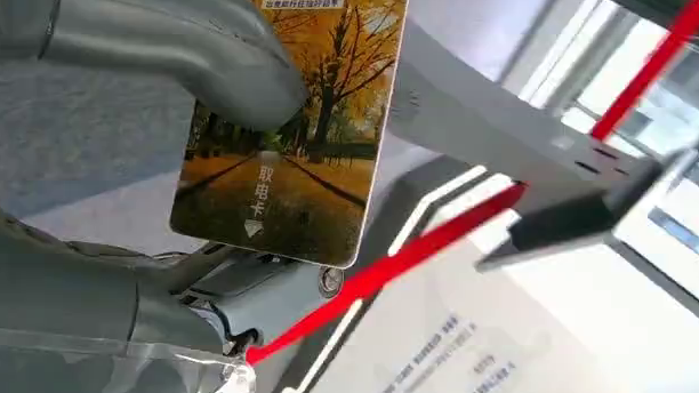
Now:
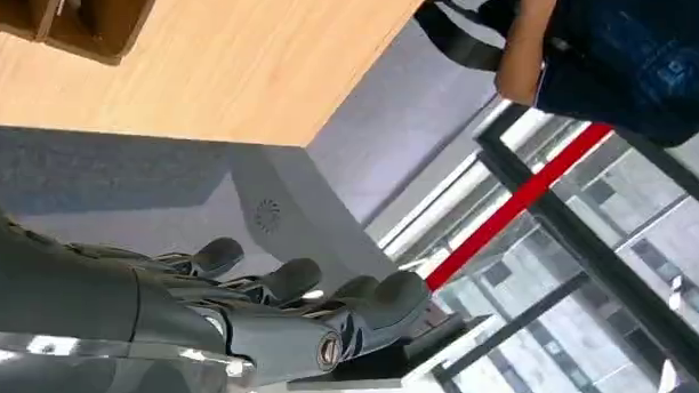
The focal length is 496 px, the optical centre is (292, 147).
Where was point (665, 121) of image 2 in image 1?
out of view
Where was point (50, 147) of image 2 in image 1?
[172, 104]
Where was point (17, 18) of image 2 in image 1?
moved
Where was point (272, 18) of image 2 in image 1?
out of view
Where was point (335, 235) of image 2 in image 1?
[486, 108]
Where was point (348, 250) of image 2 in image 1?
[506, 119]
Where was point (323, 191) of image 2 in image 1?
[457, 66]
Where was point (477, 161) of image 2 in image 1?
out of view
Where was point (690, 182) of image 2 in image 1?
out of view
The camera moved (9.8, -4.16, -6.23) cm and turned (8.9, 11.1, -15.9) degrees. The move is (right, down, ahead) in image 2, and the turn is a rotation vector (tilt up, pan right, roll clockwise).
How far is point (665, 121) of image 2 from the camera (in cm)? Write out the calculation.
Same point in image 1: out of view, so can't triangulate
Depth by eye: about 82.6 cm
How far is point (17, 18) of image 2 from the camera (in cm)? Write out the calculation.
Same point in image 1: it moved, so can't triangulate
Depth by eye: about 20.4 cm
